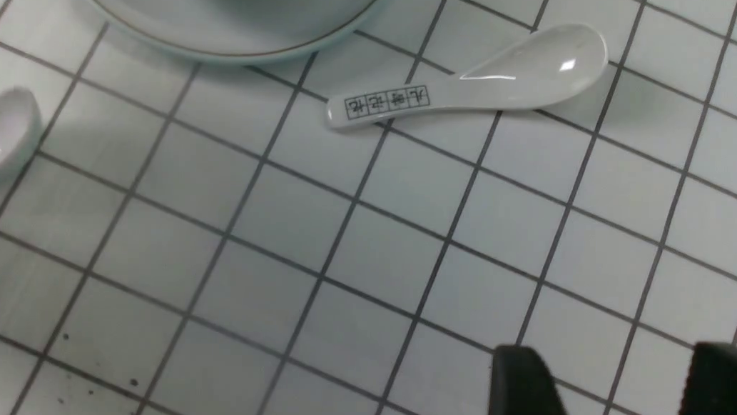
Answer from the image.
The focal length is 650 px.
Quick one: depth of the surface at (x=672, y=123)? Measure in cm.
33.0 cm
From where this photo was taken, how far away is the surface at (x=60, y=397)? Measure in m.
0.280 m
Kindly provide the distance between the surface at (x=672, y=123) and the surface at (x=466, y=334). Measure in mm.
153 mm
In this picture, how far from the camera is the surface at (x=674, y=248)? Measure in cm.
31.4 cm
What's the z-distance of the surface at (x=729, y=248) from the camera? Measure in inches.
12.4 in
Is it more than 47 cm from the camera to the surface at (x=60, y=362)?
no
